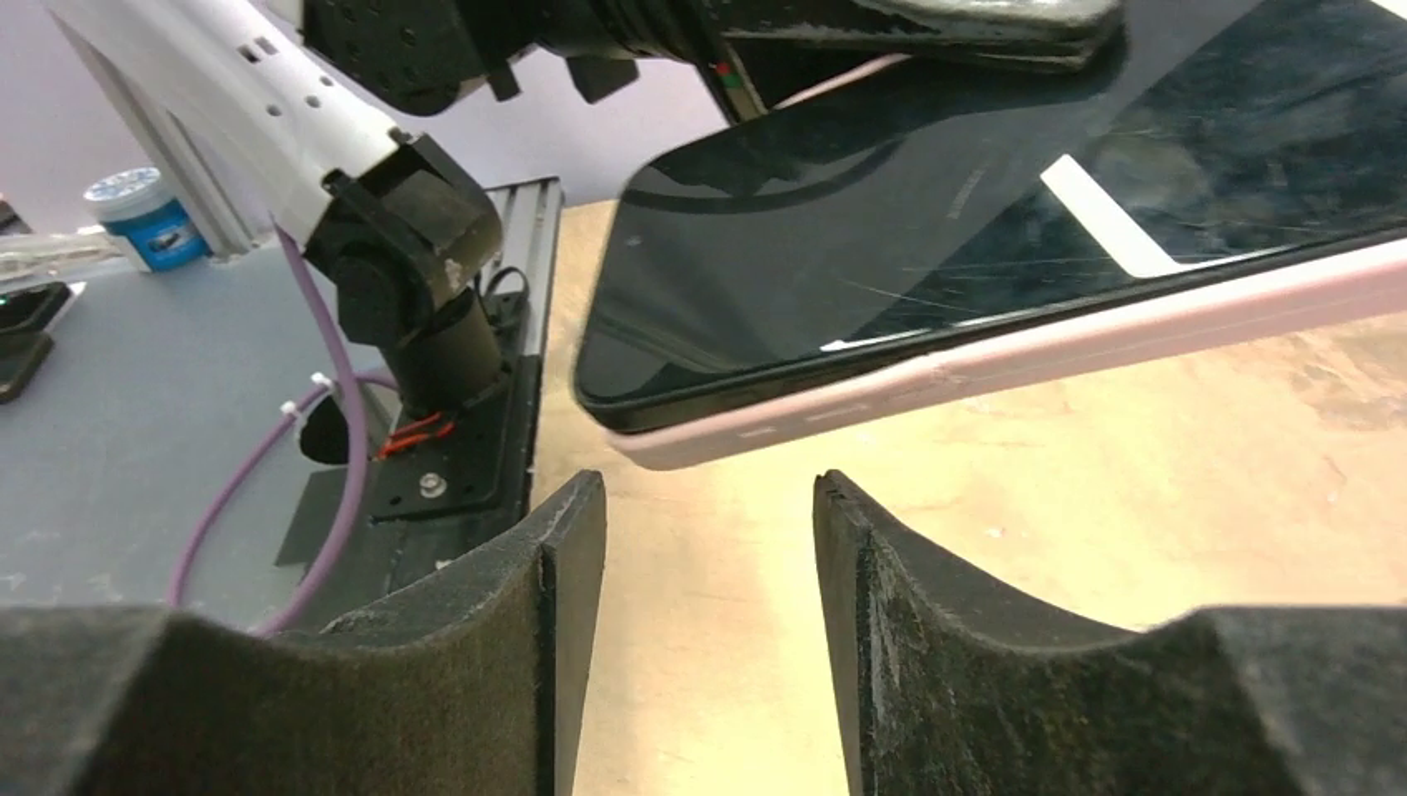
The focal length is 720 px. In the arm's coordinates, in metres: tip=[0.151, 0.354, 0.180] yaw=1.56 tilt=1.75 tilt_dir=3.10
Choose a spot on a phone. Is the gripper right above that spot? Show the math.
Phone: pixel (974, 224)
Where the gripper would land: (709, 483)
Offset right in the picture ~ 0.048 m
Offset up in the picture ~ -0.003 m
Picture right, in the arm's axes = (cos(yaw), sin(yaw)) = (cos(1.56), sin(1.56)) = (0.011, 1.000)
Picture up, in the arm's axes = (-sin(yaw), cos(yaw)) = (-1.000, 0.011)
Move = offset right * picture right + offset up * picture up = 0.048 * (0.011, 1.000) + (-0.003) * (-1.000, 0.011) = (0.004, 0.048) m
Target = tip + move = (0.151, 0.354) + (0.004, 0.048) = (0.155, 0.402) m
Length of the move = sqrt(0.004**2 + 0.048**2) = 0.048 m
Lined up (within 0.02 m)? 0.048 >= 0.02, so no
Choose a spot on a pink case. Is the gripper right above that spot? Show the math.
Pink case: pixel (1341, 289)
Where the gripper would land: (709, 483)
Offset right in the picture ~ 0.085 m
Offset up in the picture ~ -0.029 m, after correcting for the viewing angle (in raw pixels, the point is above the landing spot)
Picture right, in the arm's axes = (cos(yaw), sin(yaw)) = (cos(1.56), sin(1.56)) = (0.011, 1.000)
Picture up, in the arm's axes = (-sin(yaw), cos(yaw)) = (-1.000, 0.011)
Move = offset right * picture right + offset up * picture up = 0.085 * (0.011, 1.000) + (-0.029) * (-1.000, 0.011) = (0.030, 0.085) m
Target = tip + move = (0.151, 0.354) + (0.030, 0.085) = (0.181, 0.439) m
Length of the move = sqrt(0.030**2 + 0.085**2) = 0.090 m
Lined up (within 0.02 m)? 0.090 >= 0.02, so no
